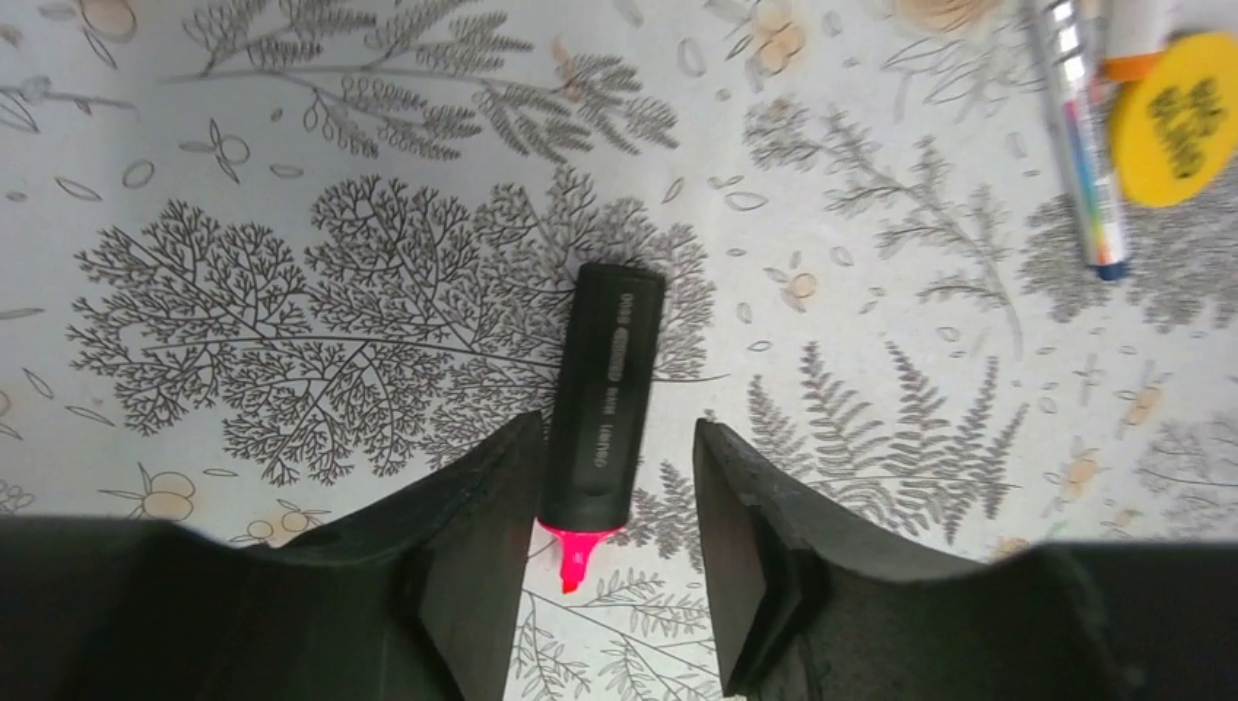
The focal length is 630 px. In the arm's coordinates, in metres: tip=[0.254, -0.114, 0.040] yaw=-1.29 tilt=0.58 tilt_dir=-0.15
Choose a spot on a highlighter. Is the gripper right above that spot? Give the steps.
Highlighter: at (621, 292)
Going straight down, the gripper lands at: (597, 407)
Offset right in the image ≈ 0.007 m
Offset up in the image ≈ 0.029 m
Image right, in the arm's axes = (cos(yaw), sin(yaw)) = (cos(-1.29), sin(-1.29)) = (0.277, -0.961)
Image up, in the arm's axes = (-sin(yaw), cos(yaw)) = (0.961, 0.277)
Move = offset right × image right + offset up × image up = 0.007 × (0.277, -0.961) + 0.029 × (0.961, 0.277) = (0.030, 0.001) m
Goal = tip + move = (0.254, -0.114) + (0.030, 0.001) = (0.284, -0.113) m
Length of the move = √(0.030² + 0.001²) = 0.030 m
Lined up (within 0.02 m)? 0.030 ≥ 0.02, so no
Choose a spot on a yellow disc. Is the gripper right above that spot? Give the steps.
Yellow disc: at (1175, 113)
Going straight down, the gripper lands at: (597, 407)
Offset right in the image ≈ 0.182 m
Offset up in the image ≈ 0.073 m
Image right, in the arm's axes = (cos(yaw), sin(yaw)) = (cos(-1.29), sin(-1.29)) = (0.277, -0.961)
Image up, in the arm's axes = (-sin(yaw), cos(yaw)) = (0.961, 0.277)
Move = offset right × image right + offset up × image up = 0.182 × (0.277, -0.961) + 0.073 × (0.961, 0.277) = (0.121, -0.155) m
Goal = tip + move = (0.254, -0.114) + (0.121, -0.155) = (0.375, -0.269) m
Length of the move = √(0.121² + (-0.155)²) = 0.197 m
Lined up (within 0.02 m)? 0.197 ≥ 0.02, so no
